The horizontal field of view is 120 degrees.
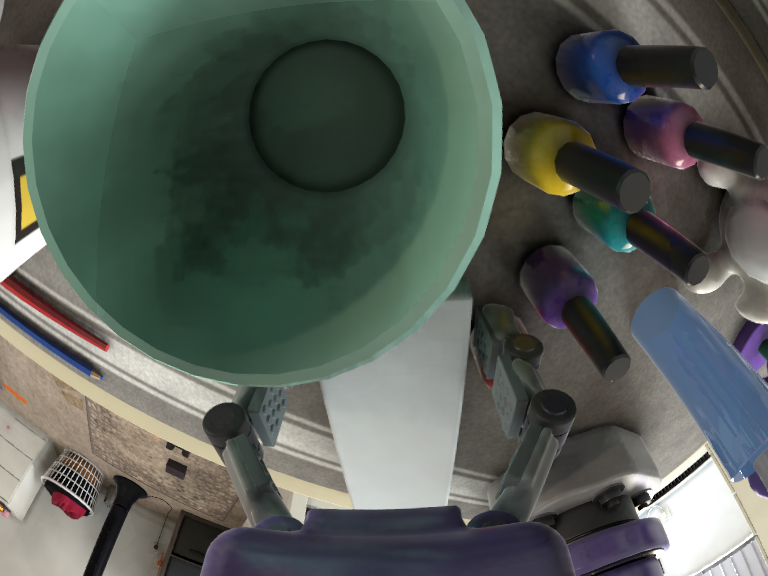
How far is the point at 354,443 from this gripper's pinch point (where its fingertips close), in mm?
45

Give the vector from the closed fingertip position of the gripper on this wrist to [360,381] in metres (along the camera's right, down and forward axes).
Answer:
(-0.009, 0.012, -0.010)

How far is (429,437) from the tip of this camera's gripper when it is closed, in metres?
0.04

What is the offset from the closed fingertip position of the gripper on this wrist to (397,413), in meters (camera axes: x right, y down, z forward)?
(0.004, 0.026, -0.002)

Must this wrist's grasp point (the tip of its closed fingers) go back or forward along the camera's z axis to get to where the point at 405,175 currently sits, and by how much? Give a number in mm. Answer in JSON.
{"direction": "back", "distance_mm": 31}

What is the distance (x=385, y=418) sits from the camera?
5.05 inches

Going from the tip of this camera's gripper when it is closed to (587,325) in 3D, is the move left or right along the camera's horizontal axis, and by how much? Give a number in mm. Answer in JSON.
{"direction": "right", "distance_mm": 71}

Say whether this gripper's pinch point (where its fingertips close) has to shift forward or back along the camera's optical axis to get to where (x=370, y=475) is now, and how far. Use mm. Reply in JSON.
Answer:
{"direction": "forward", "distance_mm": 20}

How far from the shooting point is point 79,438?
1734mm

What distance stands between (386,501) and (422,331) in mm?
108

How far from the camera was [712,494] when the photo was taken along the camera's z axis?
1419 millimetres

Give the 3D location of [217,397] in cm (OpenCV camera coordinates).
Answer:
(-10.7, 7.0, 21.1)

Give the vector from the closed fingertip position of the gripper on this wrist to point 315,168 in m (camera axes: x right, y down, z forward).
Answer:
(-0.029, -0.067, 0.011)

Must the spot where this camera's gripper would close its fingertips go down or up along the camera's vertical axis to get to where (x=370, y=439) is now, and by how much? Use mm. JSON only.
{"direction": "down", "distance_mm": 40}

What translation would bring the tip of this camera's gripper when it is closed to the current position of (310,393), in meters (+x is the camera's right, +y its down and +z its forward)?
(-0.044, 0.043, 0.077)

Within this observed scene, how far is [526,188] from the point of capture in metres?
0.14

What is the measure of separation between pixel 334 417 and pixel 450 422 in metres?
0.04

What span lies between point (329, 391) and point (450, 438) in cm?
5.3

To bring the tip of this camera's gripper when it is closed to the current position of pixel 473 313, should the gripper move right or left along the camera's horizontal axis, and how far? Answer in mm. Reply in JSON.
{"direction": "right", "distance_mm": 43}

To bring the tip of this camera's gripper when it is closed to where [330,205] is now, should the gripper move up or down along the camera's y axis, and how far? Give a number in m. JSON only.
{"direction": "up", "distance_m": 0.049}
